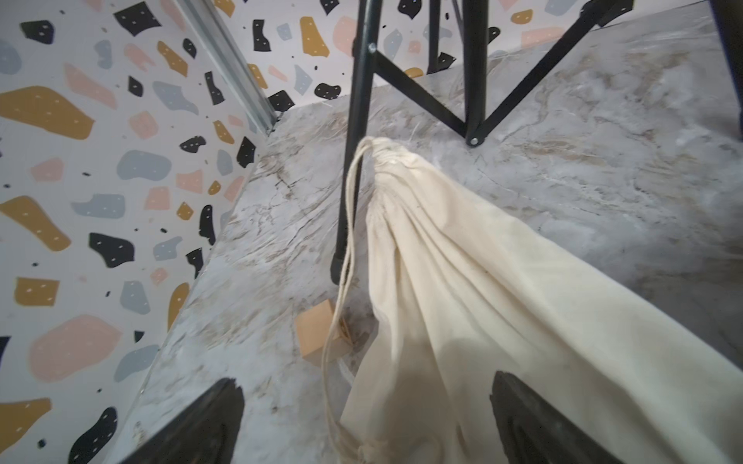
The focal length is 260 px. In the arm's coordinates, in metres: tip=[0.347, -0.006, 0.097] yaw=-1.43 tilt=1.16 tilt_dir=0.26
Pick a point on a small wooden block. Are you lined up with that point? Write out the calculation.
Small wooden block: at (313, 321)
Spot straight below the gripper: (405, 419)
Offset right in the image ≈ -0.058 m
Offset up in the image ≈ 0.056 m
Image right, in the arm's axes = (cos(yaw), sin(yaw)) = (cos(-1.43), sin(-1.43)) = (0.140, -0.990)
Image up, in the arm's axes = (-sin(yaw), cos(yaw)) = (0.990, 0.140)
Move = offset right · image right + offset up · image up = -0.058 · (0.140, -0.990) + 0.056 · (0.990, 0.140) = (0.047, 0.065) m
Goal = tip + move = (0.347, -0.006) + (0.047, 0.065) = (0.394, 0.059) m
Length of the move = √(0.047² + 0.065²) = 0.080 m
Lined up (within 0.02 m)? 0.080 ≥ 0.02, so no
